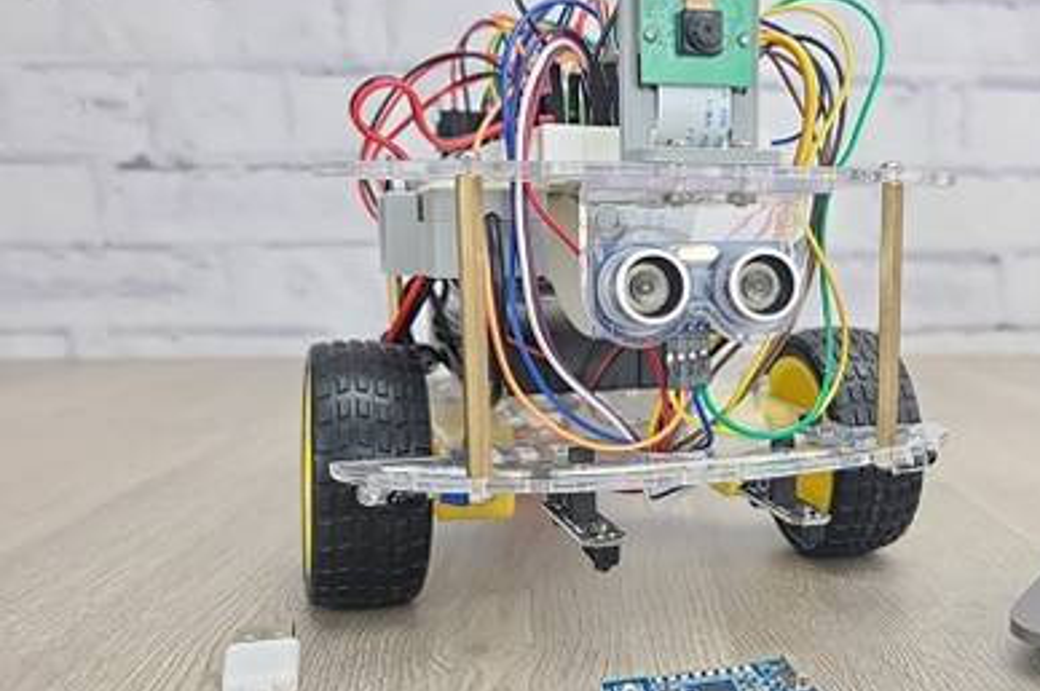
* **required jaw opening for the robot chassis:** 12 centimeters
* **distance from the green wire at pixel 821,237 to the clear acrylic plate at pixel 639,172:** 6 centimeters
